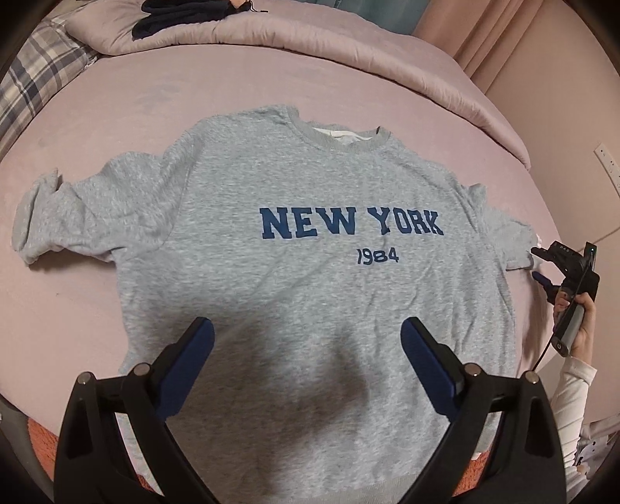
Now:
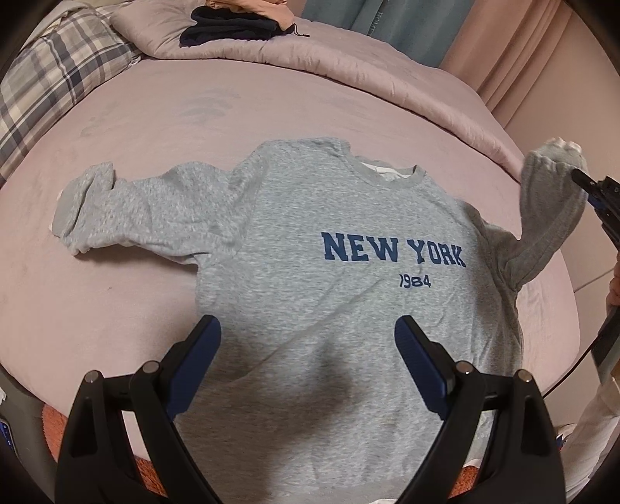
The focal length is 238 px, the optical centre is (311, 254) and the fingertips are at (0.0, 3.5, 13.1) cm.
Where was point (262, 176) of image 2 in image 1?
[195, 155]
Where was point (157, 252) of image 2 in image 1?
[82, 253]
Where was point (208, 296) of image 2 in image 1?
[126, 294]
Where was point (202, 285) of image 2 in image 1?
[120, 282]
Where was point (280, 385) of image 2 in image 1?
[213, 388]
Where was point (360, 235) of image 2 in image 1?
[308, 207]
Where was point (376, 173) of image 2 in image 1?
[330, 138]
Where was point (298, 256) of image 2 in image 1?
[232, 238]
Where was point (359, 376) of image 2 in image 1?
[306, 376]
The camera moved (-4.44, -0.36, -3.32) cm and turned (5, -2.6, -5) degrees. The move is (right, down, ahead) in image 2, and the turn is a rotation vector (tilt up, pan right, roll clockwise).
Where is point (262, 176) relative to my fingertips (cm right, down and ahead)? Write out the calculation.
Match in image 1: (195, 155)
Lens distortion: too large to triangulate
Depth ≈ 25.4 cm
Right of the camera ≈ -5.4 cm
Down from the camera ≈ -8.7 cm
From the fingertips = (right, down, depth) − fingertips = (-5.4, -8.7, 25.4) − (0.0, 3.5, 13.1) = (-5.4, -12.2, 12.3) cm
Would closing now pinch that exact spot? no
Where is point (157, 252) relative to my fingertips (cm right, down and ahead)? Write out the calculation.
Match in image 1: (82, 253)
Lens distortion: too large to triangulate
Depth ≈ 14.9 cm
Right of the camera ≈ -11.3 cm
Down from the camera ≈ -0.1 cm
From the fingertips = (right, down, depth) − fingertips = (-11.3, -0.1, 14.9) − (0.0, 3.5, 13.1) = (-11.3, -3.6, 1.8) cm
Would closing now pinch that exact spot? no
